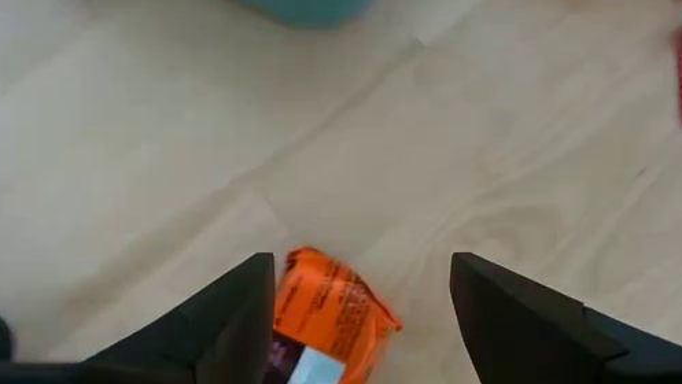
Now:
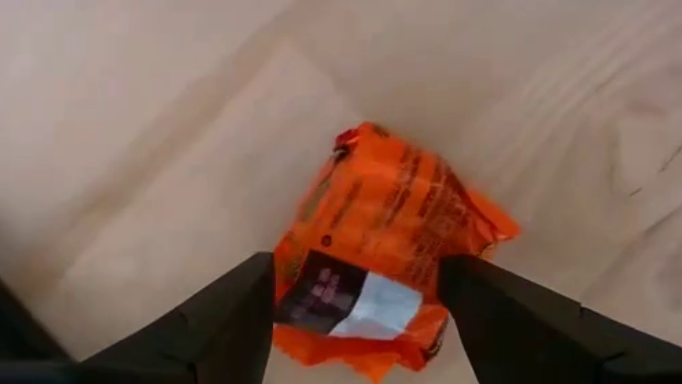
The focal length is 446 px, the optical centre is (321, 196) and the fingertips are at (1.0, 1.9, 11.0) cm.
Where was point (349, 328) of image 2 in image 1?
out of view
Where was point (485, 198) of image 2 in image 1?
[378, 298]
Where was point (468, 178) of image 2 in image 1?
[369, 284]
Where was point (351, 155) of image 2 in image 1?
[295, 266]
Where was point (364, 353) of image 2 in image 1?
out of view
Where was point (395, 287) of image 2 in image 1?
[324, 358]
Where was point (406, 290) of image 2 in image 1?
[333, 360]
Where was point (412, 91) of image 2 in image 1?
[331, 227]
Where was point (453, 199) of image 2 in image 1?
[360, 297]
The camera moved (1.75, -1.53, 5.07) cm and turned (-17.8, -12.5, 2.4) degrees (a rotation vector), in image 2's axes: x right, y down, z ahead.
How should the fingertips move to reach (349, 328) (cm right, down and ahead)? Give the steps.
Match in image 1: out of view, so can't triangulate
Depth by eye ≈ 10.6 cm
Right of the camera = (x - centre x) · depth / focal length = (349 - 321) · 10.6 / 446 = 0.7 cm
Down from the camera = (y - centre y) · depth / focal length = (328 - 196) · 10.6 / 446 = 3.1 cm
From the fingertips = (right, down, depth) - fingertips = (0.7, 3.1, 10.6) - (1.0, 1.9, 11.0) = (-0.3, 1.2, -0.4) cm
If I closed now, would that point be between the fingertips? maybe
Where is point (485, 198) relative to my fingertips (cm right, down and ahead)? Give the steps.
Match in image 1: (378, 298)
Lens distortion: small
Without the rotation = (378, 298) rotated by (17.8, 12.5, -2.4) degrees = (481, 154)
Disparity in y = 154 - 198 = -44 px
Pixels from centre = 154 - 196 = -42 px
Depth = (focal length · move down - pixels from centre · move ahead) / disparity = (446 · (-1.53) - (-42) · 5.07) / (-44) = (-682.38 - (-212.94)) / (-44) = -469.44 / (-44) = 10.7 cm
Right of the camera = (x - centre x) · depth / focal length = (485 - 321) · 10.7 / 446 = 3.9 cm
Down from the camera = (y - centre y) · depth / focal length = (198 - 196) · 10.7 / 446 = 0.0 cm
From the fingertips = (right, down, depth) - fingertips = (3.9, 0.0, 10.7) - (1.0, 1.9, 11.0) = (2.9, -1.9, -0.3) cm
If I closed now, would that point be between the fingertips? no
